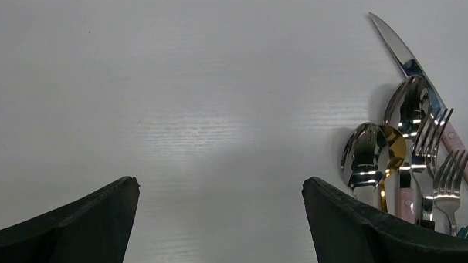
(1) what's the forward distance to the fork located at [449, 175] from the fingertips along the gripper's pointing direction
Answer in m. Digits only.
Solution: 0.067
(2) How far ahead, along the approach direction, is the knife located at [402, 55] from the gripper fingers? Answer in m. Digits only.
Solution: 0.153
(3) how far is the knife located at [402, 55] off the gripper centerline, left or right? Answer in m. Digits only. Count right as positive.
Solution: +0.160
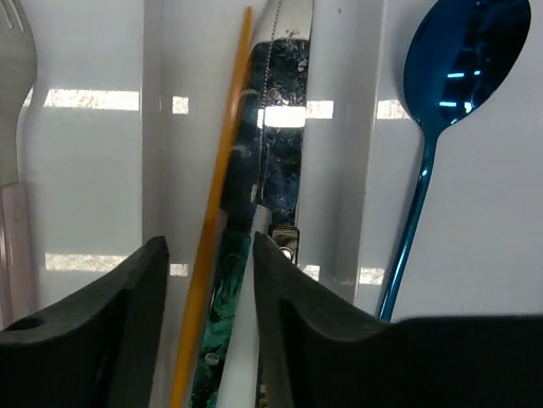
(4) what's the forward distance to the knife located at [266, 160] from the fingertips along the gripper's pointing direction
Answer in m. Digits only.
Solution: 0.040
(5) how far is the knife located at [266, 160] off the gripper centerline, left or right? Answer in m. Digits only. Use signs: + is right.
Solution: +0.023
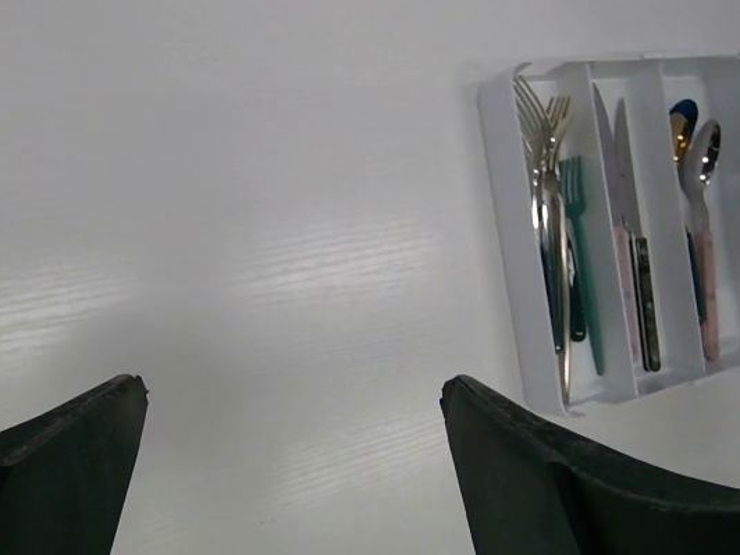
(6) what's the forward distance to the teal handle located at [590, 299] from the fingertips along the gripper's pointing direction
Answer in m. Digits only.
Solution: 0.202
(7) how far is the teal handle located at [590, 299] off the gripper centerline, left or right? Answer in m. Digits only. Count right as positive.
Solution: +0.228
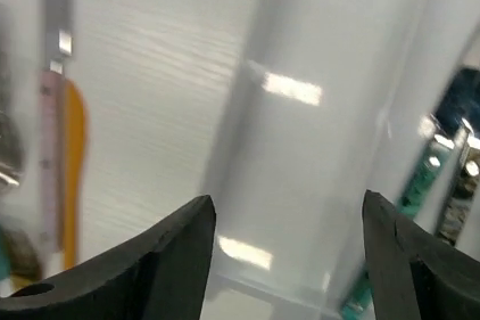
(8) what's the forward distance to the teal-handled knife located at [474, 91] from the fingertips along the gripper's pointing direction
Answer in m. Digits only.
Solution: 0.095
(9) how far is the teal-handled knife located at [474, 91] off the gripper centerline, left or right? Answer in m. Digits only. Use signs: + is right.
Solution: +0.098
